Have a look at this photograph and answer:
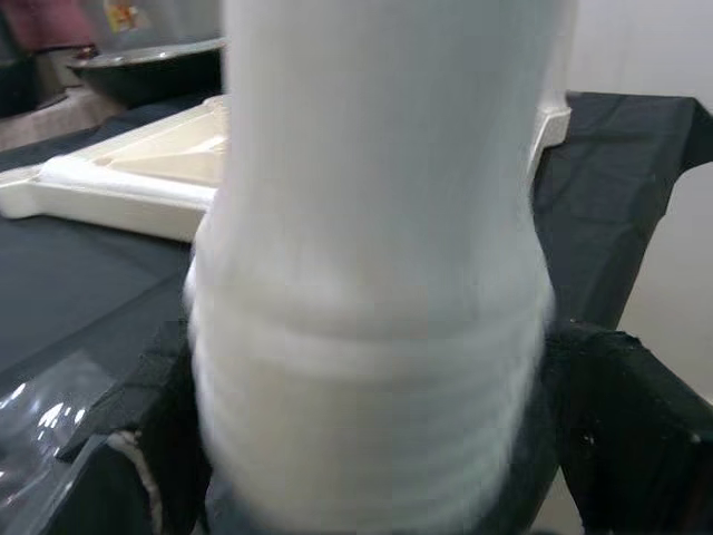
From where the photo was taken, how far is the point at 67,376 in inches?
9.97

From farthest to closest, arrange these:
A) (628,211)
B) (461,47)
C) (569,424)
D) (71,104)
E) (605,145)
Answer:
(71,104) > (605,145) > (628,211) > (569,424) > (461,47)

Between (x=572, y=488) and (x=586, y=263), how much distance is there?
25.3 centimetres

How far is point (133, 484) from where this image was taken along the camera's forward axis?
6.0cm

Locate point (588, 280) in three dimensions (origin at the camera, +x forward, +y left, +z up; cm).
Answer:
(28.7, -14.3, -0.8)

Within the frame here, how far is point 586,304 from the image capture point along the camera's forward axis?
0.267 meters

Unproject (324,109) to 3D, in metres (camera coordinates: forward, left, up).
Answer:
(0.061, 0.005, 0.021)

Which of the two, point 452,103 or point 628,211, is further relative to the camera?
point 628,211

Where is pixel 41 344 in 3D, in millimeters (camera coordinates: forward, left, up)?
(279, 198, -48)

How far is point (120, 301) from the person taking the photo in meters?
0.310

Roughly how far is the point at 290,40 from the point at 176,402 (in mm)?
53

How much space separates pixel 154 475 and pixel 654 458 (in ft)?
0.227

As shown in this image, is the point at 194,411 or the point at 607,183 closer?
the point at 194,411

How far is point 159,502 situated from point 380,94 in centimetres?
6.4

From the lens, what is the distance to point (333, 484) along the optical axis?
0.062 m

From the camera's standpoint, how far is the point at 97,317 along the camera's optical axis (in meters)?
0.298

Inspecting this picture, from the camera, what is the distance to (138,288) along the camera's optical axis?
1.060 feet

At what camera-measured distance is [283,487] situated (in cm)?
6.5

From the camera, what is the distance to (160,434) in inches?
2.50

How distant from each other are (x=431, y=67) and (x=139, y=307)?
0.295 metres

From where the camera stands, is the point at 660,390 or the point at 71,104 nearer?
the point at 660,390

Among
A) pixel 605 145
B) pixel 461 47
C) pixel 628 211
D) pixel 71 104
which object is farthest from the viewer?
pixel 71 104

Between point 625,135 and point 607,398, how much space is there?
1.745ft
